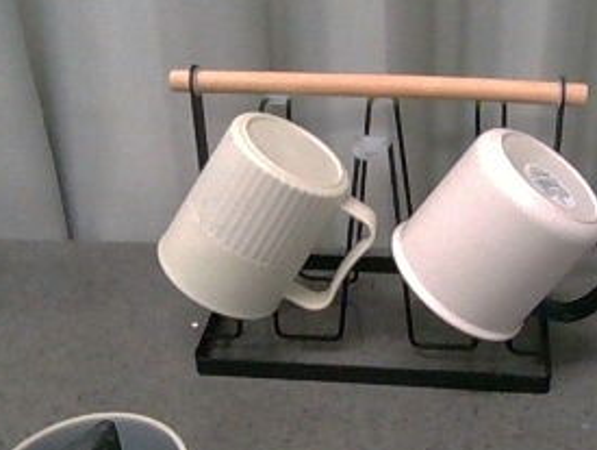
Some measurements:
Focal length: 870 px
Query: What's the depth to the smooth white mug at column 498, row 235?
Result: Around 44.3 cm
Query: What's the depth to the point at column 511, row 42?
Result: Around 62.0 cm
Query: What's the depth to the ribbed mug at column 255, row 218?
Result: Around 47.5 cm
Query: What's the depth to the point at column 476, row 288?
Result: Around 45.8 cm
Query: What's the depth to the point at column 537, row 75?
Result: Around 61.4 cm
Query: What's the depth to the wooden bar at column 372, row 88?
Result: Around 51.5 cm
